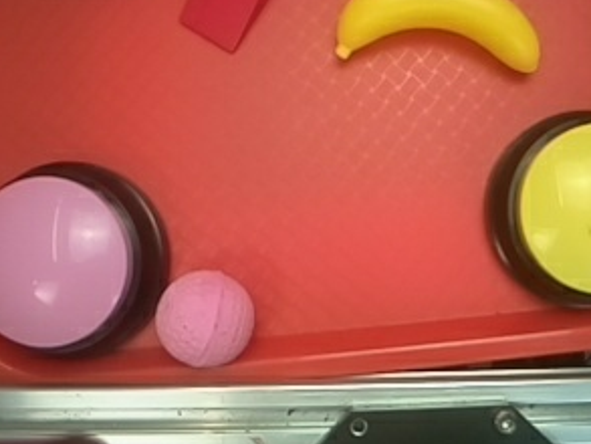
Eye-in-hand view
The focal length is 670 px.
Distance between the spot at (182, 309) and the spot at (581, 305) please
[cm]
about 16.2cm
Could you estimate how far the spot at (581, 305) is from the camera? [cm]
about 26.6cm
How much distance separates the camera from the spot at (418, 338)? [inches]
about 10.8in
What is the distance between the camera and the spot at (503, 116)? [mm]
about 283mm
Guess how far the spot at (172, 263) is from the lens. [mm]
about 290mm
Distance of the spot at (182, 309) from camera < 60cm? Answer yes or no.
yes
